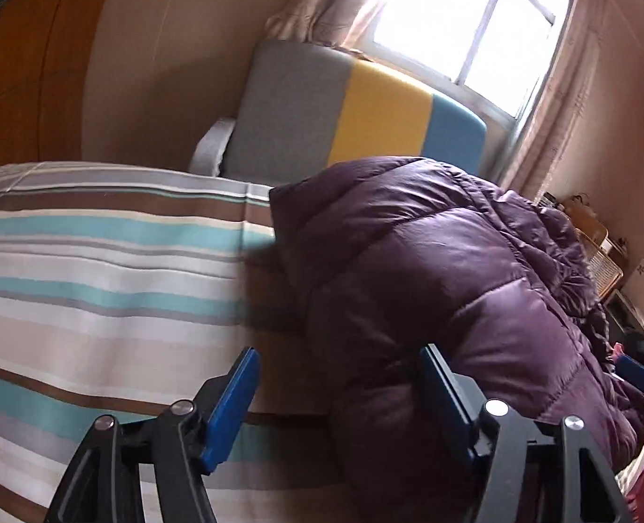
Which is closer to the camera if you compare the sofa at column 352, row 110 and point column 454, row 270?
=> It looks like point column 454, row 270 is nearer.
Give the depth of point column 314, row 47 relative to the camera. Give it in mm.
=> It's 845 millimeters away.
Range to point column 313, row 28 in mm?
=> 868 millimeters, roughly.
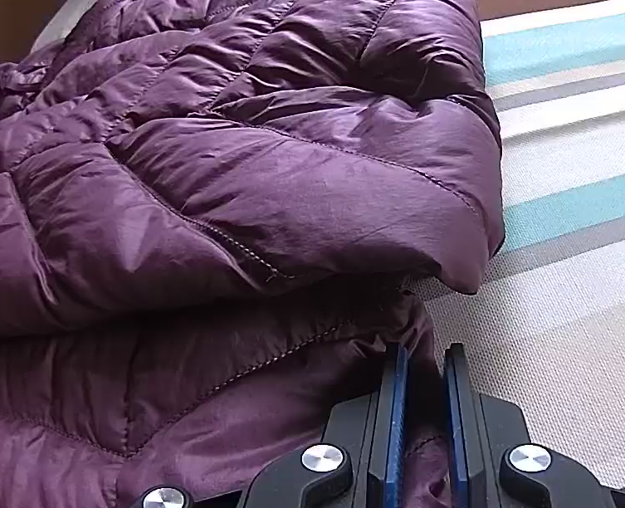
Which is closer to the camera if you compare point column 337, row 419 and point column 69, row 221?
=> It looks like point column 337, row 419 is nearer.
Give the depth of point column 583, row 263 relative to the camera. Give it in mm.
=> It's 126 millimeters away.
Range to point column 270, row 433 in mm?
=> 100 millimeters, roughly.
